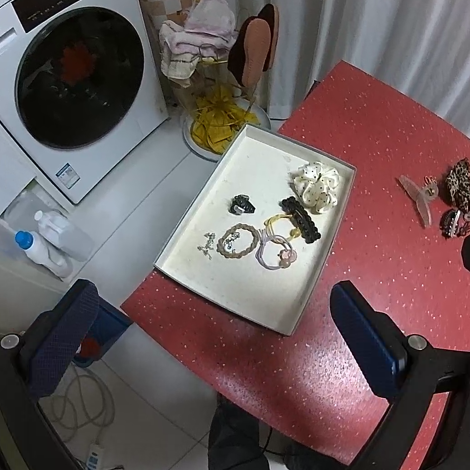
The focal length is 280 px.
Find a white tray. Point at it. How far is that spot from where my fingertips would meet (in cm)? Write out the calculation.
Where the fingertips would meet: at (213, 276), depth: about 13.1 cm
White tray: at (257, 164), depth: about 47.1 cm
Forward = object depth - fingertip depth = 47.1 - 13.1 = 34.0 cm
Right of the fingertips: about 7.4 cm
Down from the fingertips: about -10.0 cm
Distance = sqrt(forward^2 + right^2 + down^2) = sqrt(34.0^2 + 7.4^2 + (-10.0)^2) = 36.2 cm
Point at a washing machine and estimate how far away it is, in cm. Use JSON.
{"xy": [32, 4], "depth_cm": 47.7}
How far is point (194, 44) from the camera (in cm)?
73.8
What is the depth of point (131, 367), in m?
0.816
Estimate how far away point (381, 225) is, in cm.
40.6
